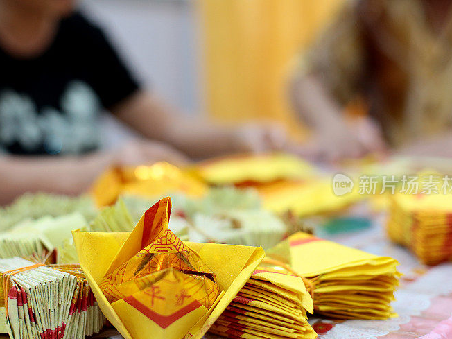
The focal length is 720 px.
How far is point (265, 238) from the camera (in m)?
0.591
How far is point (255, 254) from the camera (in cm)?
49.6
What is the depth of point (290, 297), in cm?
49.3
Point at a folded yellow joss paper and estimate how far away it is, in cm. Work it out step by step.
Pixel: (161, 283)
Edges: (81, 265), (233, 297)
Span in the image = √((233 - 81)² + (297 - 265)²) = 155 px
True span ≈ 10.5 cm
Distance from the camera = focal length × true span / span in the image = 720 × 10.5 / 155 = 48.8 cm
